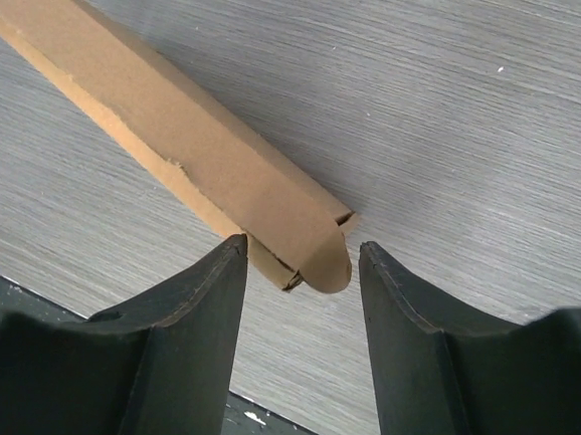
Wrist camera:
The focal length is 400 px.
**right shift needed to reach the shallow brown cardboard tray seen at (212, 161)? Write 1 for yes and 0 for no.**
0

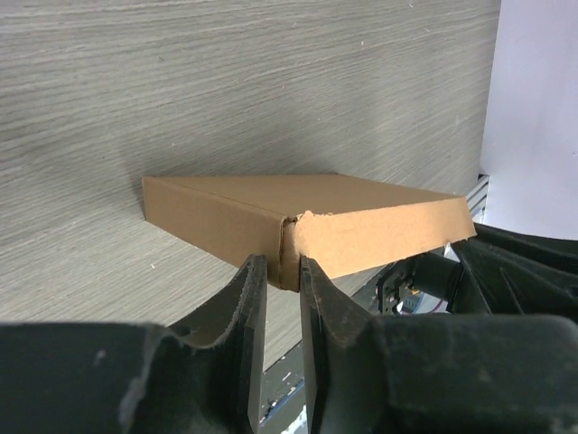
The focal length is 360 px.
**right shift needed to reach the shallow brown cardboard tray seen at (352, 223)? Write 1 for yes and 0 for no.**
1

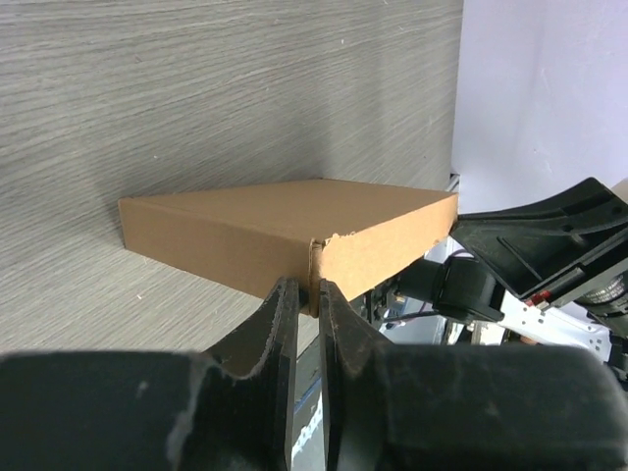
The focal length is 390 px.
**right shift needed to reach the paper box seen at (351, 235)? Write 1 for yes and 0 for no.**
1

